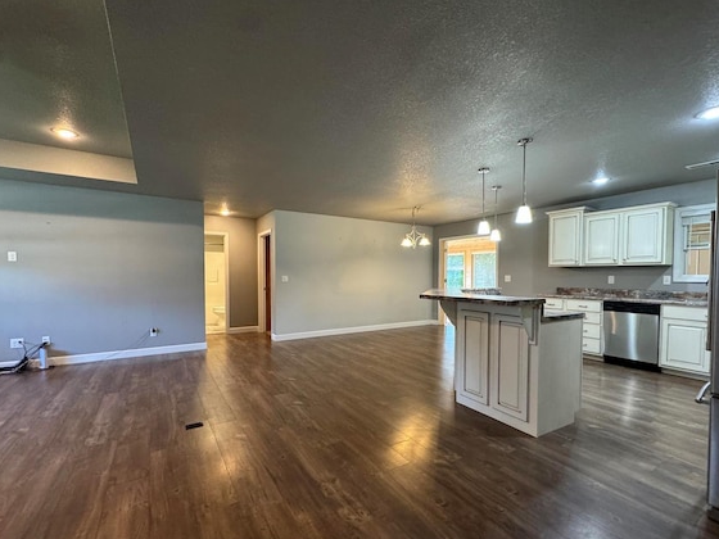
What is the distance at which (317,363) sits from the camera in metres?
4.57

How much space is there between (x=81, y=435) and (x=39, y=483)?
2.06 ft

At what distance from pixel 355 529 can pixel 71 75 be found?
3.48 metres

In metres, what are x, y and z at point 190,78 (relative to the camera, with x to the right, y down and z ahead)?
(-1.03, -1.16, 2.14)

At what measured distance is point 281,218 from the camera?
625 centimetres

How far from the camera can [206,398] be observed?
331cm

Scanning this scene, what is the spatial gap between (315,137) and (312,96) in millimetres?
679

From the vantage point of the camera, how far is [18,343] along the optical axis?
441cm

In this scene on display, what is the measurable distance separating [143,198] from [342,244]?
3443 millimetres

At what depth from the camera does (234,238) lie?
7089mm

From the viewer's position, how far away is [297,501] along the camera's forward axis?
69.9 inches

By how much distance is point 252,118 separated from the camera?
2664 mm

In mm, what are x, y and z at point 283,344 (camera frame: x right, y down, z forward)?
(-1328, 1323, 5849)

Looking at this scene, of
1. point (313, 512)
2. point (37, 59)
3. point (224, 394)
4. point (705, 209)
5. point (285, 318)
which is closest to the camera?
point (313, 512)

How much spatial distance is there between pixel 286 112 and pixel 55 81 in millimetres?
1731

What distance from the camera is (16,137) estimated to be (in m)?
3.83

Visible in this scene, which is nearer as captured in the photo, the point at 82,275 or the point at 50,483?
the point at 50,483

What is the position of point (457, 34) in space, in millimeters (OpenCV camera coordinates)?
(487, -1159, 1727)

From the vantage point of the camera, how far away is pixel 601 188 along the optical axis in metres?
4.65

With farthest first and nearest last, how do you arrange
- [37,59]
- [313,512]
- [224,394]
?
[224,394], [37,59], [313,512]

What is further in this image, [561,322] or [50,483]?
[561,322]

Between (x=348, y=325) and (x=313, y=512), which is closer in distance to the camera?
(x=313, y=512)

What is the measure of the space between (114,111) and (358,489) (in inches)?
143
